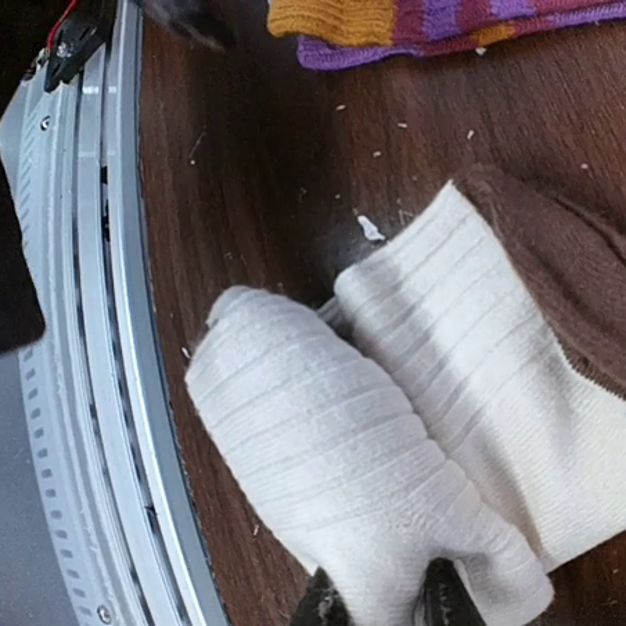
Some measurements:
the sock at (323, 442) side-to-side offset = Left 0.011 meters.
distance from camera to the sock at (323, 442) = 0.078 meters.
